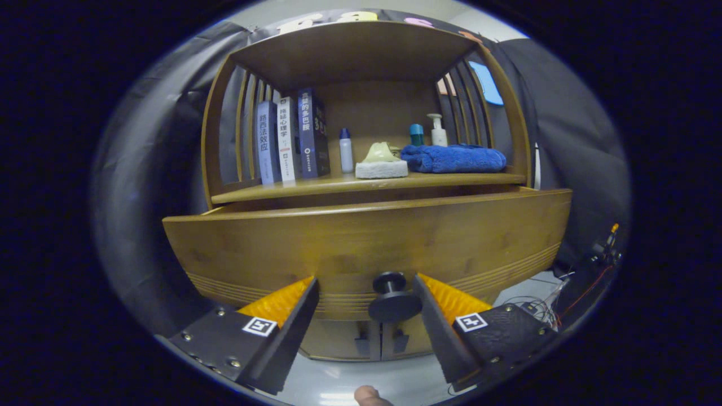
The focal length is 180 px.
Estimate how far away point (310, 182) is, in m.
0.263
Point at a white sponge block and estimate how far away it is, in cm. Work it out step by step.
Position in the image: (369, 170)
Opposite edges: (355, 171), (407, 168)
Span in the image = √((407 − 355)² + (171 − 168)²) = 52 px
True span ≈ 7.1 cm
Depth = focal length × true span / span in the image = 180 × 7.1 / 52 = 24.6 cm
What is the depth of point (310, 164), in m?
0.398
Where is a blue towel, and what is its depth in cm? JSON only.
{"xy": [459, 158], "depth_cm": 26.2}
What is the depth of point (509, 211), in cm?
14.1
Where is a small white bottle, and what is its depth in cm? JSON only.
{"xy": [344, 138], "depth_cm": 45.1}
